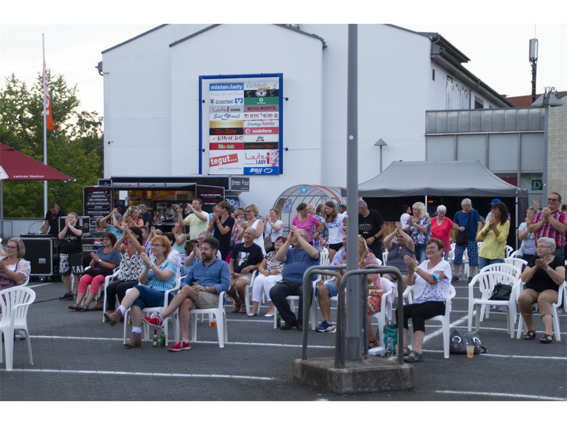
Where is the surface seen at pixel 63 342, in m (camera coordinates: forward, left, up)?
(9.30, 2.87, -1.70)

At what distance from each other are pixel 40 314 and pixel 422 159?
71.8 feet

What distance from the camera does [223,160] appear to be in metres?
33.3

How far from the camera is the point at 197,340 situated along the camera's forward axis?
9.62m

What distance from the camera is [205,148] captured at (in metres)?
33.5

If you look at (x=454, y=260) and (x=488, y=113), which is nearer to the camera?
(x=454, y=260)

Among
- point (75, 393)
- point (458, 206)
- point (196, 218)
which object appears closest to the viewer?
point (75, 393)

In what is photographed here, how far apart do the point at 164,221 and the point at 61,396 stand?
1719cm

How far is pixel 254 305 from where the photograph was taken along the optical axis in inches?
467

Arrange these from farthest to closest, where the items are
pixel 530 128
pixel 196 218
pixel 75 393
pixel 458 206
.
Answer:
pixel 530 128 → pixel 458 206 → pixel 196 218 → pixel 75 393

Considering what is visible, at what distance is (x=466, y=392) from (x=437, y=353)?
81.4 inches

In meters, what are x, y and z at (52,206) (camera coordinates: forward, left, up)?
(17.70, 5.74, 0.14)

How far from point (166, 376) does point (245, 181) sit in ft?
70.8

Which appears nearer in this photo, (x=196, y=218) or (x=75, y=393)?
(x=75, y=393)

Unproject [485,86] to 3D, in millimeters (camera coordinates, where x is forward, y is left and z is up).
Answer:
(42719, -12124, 7567)

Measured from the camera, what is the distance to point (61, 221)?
16750 mm

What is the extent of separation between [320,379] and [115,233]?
8192 mm

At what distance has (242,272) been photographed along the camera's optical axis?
12031 millimetres

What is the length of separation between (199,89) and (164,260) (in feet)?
80.0

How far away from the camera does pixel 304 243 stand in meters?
10.4

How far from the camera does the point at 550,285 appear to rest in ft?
30.6

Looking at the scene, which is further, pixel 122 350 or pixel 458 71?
pixel 458 71

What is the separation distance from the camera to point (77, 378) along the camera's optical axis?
7055 mm
